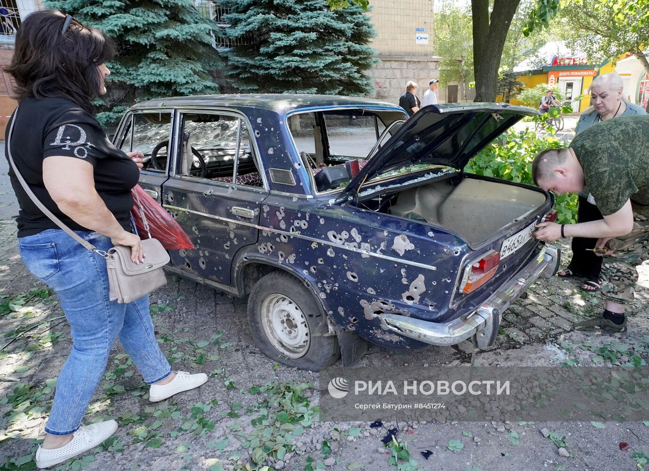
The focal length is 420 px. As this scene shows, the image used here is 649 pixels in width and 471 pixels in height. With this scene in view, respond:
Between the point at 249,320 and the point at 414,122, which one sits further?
the point at 249,320

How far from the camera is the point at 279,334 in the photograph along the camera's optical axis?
3.09 meters

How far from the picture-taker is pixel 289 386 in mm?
2875

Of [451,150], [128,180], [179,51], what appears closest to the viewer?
[128,180]

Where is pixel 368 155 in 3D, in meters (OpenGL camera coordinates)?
(0.36, 0.66, -3.46)

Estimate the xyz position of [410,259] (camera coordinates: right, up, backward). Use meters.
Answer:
(0.46, -0.13, -2.24)

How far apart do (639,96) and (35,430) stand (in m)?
31.9

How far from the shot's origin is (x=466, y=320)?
2350 millimetres

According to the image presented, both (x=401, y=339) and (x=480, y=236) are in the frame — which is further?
(x=480, y=236)

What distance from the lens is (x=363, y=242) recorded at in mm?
2361

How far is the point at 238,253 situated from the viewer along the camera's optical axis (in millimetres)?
3002

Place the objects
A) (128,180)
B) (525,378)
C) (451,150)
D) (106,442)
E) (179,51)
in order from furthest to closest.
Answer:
(179,51) > (451,150) > (525,378) > (106,442) > (128,180)

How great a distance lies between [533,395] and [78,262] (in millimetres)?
2827

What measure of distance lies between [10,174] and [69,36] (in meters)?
0.66

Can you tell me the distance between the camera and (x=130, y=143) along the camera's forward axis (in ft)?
13.5

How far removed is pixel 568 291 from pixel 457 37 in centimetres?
3999

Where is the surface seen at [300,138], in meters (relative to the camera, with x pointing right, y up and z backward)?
(-0.18, 0.71, -3.07)

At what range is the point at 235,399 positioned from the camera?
277 cm

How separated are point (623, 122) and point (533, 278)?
115cm

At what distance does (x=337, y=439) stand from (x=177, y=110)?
2.72 metres

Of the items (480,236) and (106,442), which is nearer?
(106,442)

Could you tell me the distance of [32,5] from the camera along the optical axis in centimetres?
1258

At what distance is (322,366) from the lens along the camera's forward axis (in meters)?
2.93
